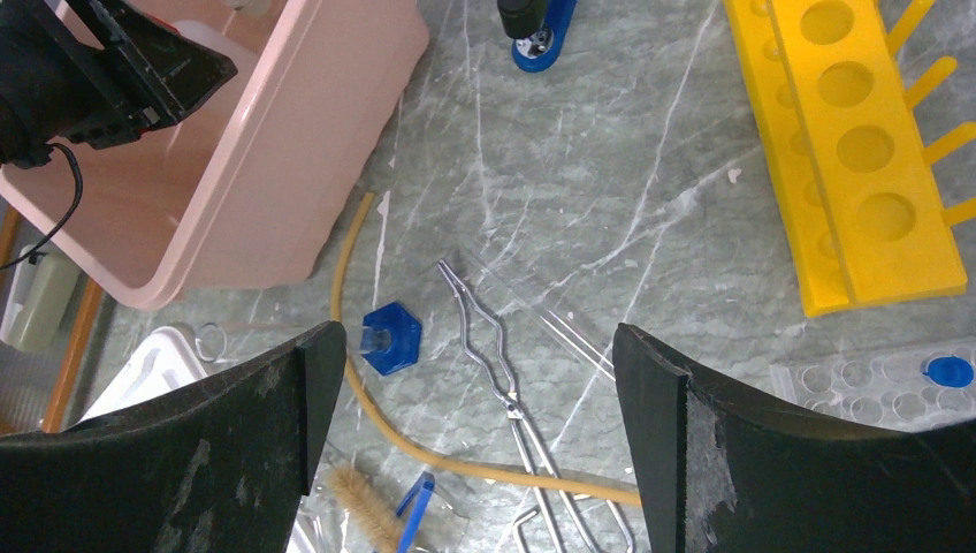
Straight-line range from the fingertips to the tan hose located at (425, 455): 0.257 m.
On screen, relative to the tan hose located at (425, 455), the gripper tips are higher.
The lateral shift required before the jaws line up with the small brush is 0.087 m to the left.
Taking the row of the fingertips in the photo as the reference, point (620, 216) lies above it.
